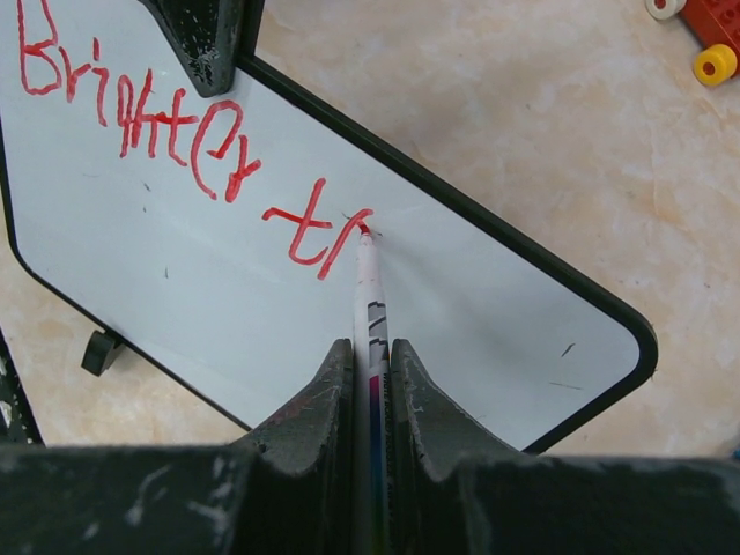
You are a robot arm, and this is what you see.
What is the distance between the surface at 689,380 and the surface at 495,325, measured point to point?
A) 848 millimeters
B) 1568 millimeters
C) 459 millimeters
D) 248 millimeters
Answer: D)
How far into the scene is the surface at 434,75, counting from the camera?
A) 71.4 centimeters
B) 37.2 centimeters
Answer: B)
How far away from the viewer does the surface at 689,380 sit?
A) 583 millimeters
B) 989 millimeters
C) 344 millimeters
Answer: C)
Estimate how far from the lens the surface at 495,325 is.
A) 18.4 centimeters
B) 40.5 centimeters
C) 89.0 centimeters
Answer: A)
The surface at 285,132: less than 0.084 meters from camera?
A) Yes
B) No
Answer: B)
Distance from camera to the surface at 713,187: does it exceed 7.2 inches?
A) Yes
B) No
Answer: A)
